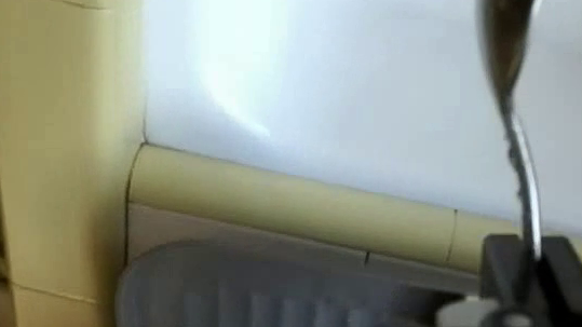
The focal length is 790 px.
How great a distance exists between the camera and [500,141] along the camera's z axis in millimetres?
368

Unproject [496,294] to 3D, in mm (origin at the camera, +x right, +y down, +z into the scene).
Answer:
(38, 24, 142)

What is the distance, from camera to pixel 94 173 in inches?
13.57

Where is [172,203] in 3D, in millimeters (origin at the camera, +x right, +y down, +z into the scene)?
(-51, 18, 353)

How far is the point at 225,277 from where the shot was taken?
0.308 metres

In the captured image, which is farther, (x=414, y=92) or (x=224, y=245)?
(x=414, y=92)

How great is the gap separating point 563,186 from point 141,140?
192mm

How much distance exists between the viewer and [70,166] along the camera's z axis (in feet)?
1.126

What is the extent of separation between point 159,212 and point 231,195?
1.29 inches

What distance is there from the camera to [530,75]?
41.2cm

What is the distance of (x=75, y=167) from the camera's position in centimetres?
34.3

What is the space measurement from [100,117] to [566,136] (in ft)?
0.715

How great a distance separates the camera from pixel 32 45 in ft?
1.019

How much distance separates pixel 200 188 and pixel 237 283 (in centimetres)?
5.9

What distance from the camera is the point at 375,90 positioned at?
38.6cm

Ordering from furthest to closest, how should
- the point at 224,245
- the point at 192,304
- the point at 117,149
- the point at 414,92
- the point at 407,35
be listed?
the point at 407,35
the point at 414,92
the point at 117,149
the point at 192,304
the point at 224,245

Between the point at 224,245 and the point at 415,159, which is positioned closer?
the point at 224,245

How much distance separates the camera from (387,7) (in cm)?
43.0

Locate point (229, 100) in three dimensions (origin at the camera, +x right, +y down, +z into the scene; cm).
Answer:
(-2.6, -2.7, 35.6)

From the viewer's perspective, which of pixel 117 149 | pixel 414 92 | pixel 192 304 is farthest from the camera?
pixel 414 92

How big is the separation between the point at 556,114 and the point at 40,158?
244 millimetres

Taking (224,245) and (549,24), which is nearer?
(224,245)

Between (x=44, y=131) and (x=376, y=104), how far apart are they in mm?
148
